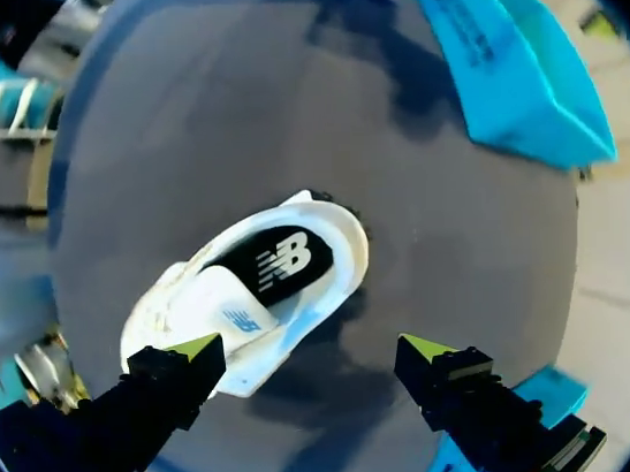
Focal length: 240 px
Input: Distance of the shoe at (250, 295) from the lens (centimeters)? Number only.
Output: 14.7
Input: Estimate the camera's range to pixel (200, 205). Give it in centimeters. Number only.
Output: 23.0
Input: Straight-line distance, the shoe at (250, 295) to pixel (508, 172) (centimeters)? Number only.
Output: 35.5
Input: How far is pixel (241, 66) located from pixel (297, 145) (centimeters)? Number only.
Output: 13.1
